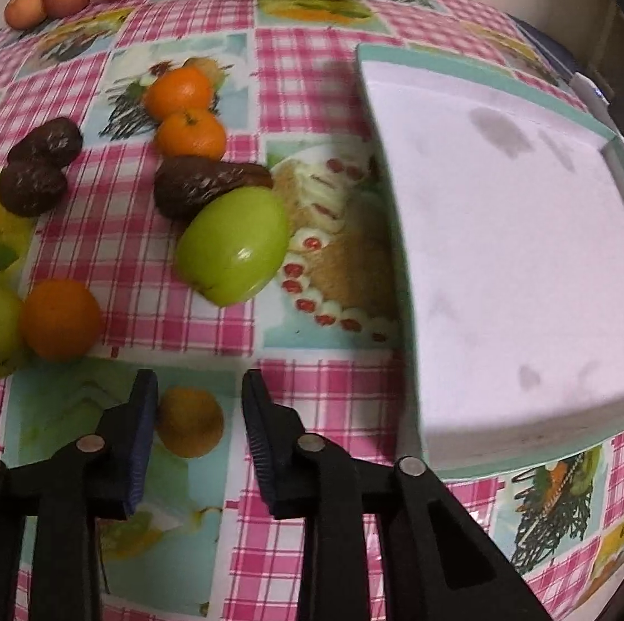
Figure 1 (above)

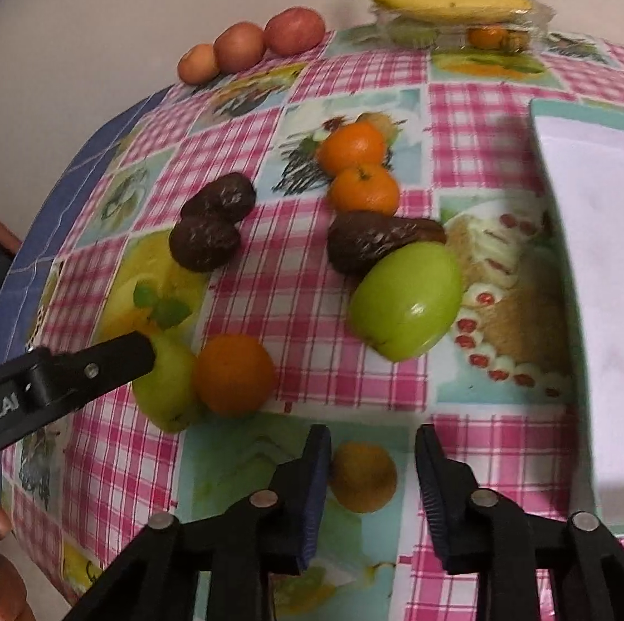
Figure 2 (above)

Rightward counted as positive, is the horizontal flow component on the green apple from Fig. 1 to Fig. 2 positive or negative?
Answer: positive
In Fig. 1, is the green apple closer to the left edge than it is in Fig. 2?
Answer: yes
